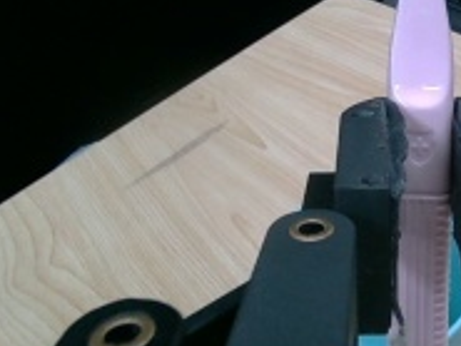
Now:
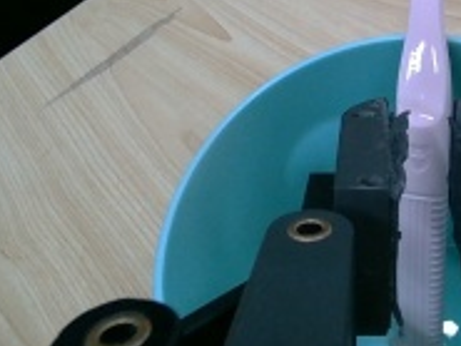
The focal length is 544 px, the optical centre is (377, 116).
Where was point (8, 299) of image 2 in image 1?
hidden
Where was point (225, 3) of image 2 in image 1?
[261, 119]
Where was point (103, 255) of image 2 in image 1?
[174, 298]
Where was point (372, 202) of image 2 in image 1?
on the gripper
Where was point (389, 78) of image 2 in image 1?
hidden
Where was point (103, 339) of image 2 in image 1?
on the gripper
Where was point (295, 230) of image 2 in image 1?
on the gripper
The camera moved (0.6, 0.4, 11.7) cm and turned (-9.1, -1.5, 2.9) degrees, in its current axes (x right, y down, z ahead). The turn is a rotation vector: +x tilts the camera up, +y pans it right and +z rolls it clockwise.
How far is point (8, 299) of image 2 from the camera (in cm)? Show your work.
Same point in image 1: hidden, so can't triangulate
Depth ~ 22.5 cm
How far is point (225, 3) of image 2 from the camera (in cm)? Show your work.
Same point in image 1: (261, 119)
Lens distortion: small
Without the rotation = (261, 119) rotated by (9.1, 1.5, -2.9) degrees = (273, 38)
Parallax in x = 273 - 225 = 48 px
Pixels from centre = 273 - 377 = -104 px
Depth = (focal length * move right - pixels from centre * move ahead) / parallax = (544 * 0.6 - (-104) * 11.7) / 48 = (326.4 - (-1216.8)) / 48 = 1543.2 / 48 = 32.1 cm
